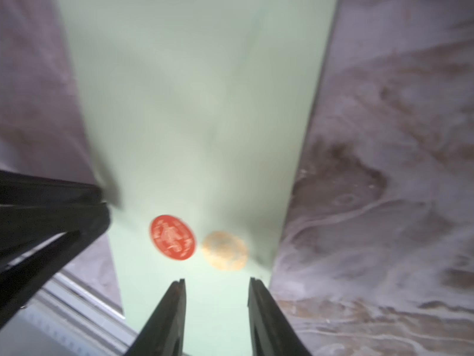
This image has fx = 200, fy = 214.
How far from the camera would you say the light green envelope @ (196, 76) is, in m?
Approximately 0.083 m.
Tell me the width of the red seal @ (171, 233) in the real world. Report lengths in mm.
The red seal @ (171, 233): about 31 mm.
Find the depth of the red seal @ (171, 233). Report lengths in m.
It's 0.121 m away.
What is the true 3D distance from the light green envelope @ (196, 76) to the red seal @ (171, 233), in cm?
They're about 8.3 cm apart.
